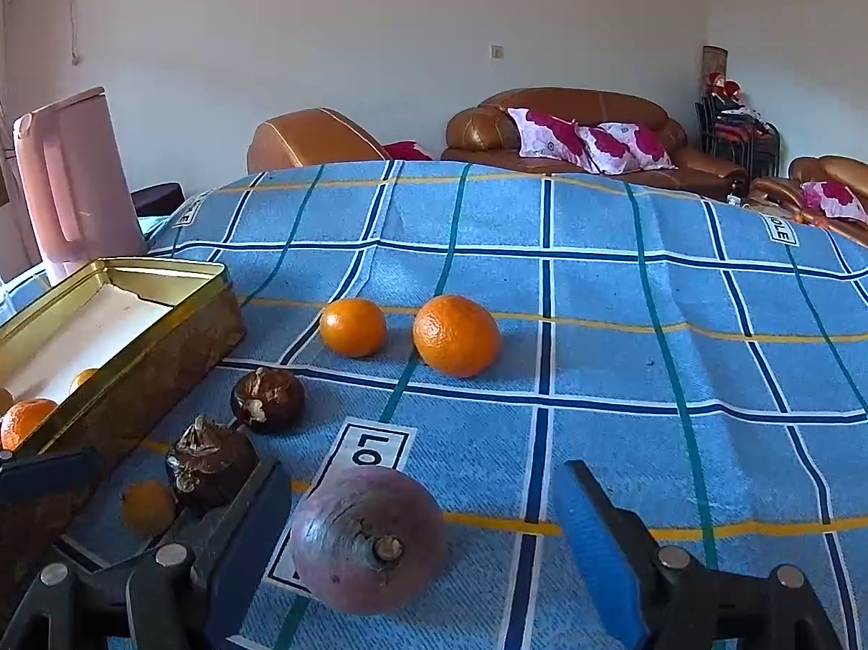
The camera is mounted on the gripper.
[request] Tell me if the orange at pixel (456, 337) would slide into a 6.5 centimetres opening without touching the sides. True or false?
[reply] true
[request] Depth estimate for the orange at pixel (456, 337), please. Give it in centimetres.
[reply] Maybe 22.6 centimetres.
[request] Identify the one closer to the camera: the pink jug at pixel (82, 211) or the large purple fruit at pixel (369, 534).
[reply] The large purple fruit, I think.
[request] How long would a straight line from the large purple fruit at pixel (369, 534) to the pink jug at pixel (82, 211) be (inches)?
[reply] It's about 18.0 inches.
